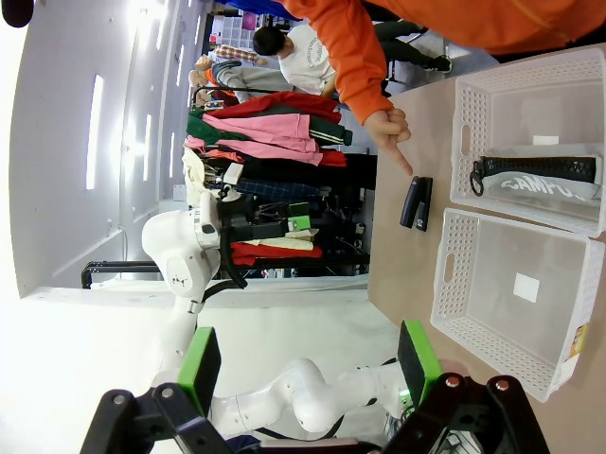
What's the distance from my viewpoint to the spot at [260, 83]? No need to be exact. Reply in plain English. 8 feet.
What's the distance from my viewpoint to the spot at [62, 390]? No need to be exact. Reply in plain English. 5 feet.
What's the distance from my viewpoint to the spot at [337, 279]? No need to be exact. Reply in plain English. 8 feet.
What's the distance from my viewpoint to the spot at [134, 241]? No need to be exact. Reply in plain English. 14 feet.
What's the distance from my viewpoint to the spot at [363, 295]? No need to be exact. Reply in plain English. 7 feet.
